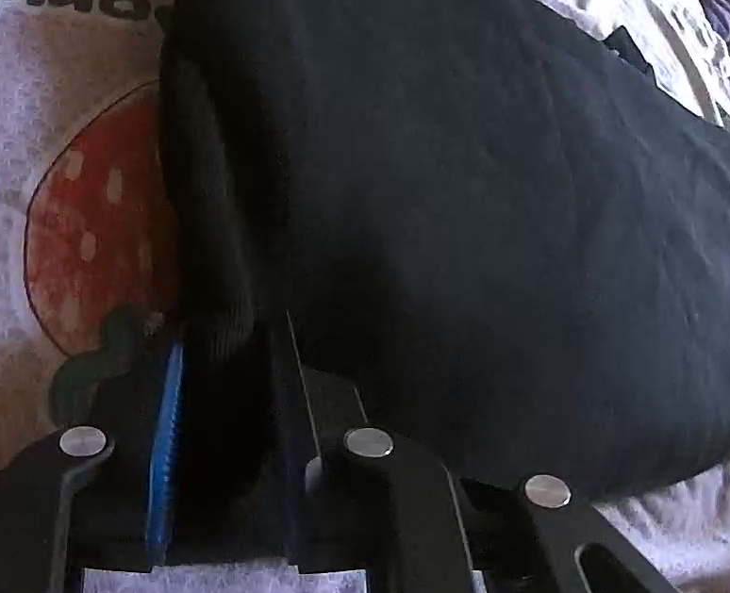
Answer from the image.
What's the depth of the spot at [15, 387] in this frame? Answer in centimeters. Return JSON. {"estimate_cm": 10.3}
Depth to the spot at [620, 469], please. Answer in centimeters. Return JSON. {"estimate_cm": 16.9}
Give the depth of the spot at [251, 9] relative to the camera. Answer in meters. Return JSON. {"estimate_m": 0.134}
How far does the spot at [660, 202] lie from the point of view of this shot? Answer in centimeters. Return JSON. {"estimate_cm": 23.3}
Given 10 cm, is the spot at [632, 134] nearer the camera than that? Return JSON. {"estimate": false}
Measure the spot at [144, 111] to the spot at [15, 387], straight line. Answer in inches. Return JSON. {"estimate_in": 3.3}
